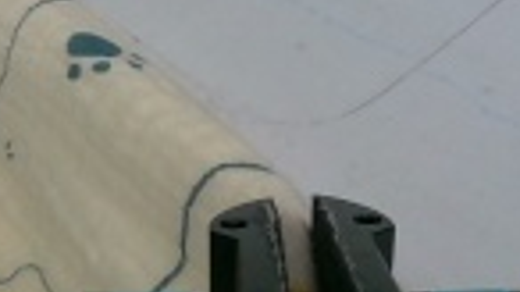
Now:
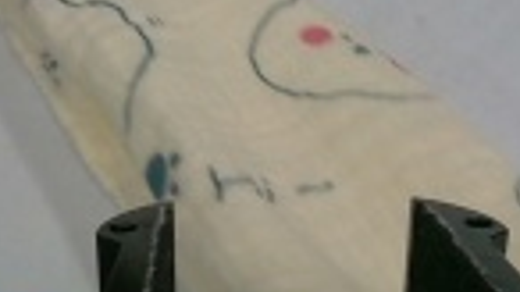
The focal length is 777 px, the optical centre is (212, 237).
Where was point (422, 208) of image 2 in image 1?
on the gripper
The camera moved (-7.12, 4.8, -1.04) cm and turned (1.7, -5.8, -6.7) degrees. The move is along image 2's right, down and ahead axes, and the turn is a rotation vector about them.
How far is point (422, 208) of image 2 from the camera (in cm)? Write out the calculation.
Same point in image 1: it moves with the camera, so can't triangulate
Depth by eye ~ 9.7 cm
